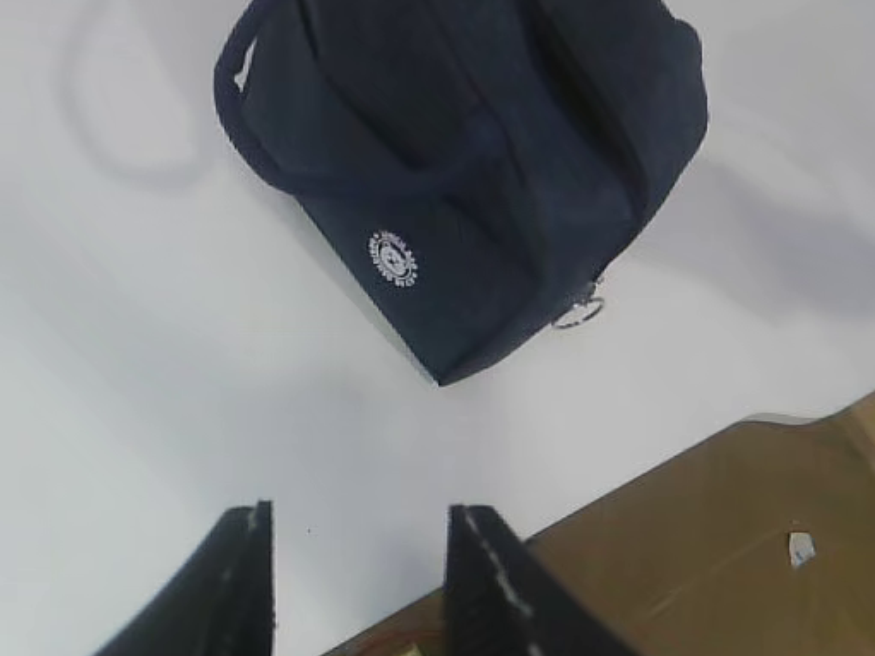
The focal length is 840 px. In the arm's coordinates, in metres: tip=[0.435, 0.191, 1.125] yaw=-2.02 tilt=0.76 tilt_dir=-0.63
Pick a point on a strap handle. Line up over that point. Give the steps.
Strap handle: pixel (480, 143)
Where the gripper would land: (239, 649)
Error right in the image ≈ 0.077 m
Error up in the image ≈ 0.189 m
Image right, in the arm's axes = (cos(yaw), sin(yaw)) = (cos(-2.02), sin(-2.02)) = (-0.434, -0.901)
Image up, in the arm's axes = (-sin(yaw), cos(yaw)) = (0.901, -0.434)
Move = error right × image right + error up × image up = 0.077 × (-0.434, -0.901) + 0.189 × (0.901, -0.434) = (0.137, -0.151) m
Goal = tip + move = (0.435, 0.191) + (0.137, -0.151) = (0.572, 0.040) m
Length of the move = √(0.137² + (-0.151)²) = 0.204 m
Lined up to begin with (within 0.02 m)? 0.204 ≥ 0.02, so no
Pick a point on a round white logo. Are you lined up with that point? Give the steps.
Round white logo: pixel (389, 252)
Where the gripper would land: (239, 649)
Error right in the image ≈ 0.064 m
Error up in the image ≈ 0.197 m
Image right, in the arm's axes = (cos(yaw), sin(yaw)) = (cos(-2.02), sin(-2.02)) = (-0.434, -0.901)
Image up, in the arm's axes = (-sin(yaw), cos(yaw)) = (0.901, -0.434)
Move = error right × image right + error up × image up = 0.064 × (-0.434, -0.901) + 0.197 × (0.901, -0.434) = (0.150, -0.143) m
Goal = tip + move = (0.435, 0.191) + (0.150, -0.143) = (0.585, 0.048) m
Length of the move = √(0.150² + (-0.143)²) = 0.207 m
Lined up (within 0.02 m)? 0.207 ≥ 0.02, so no
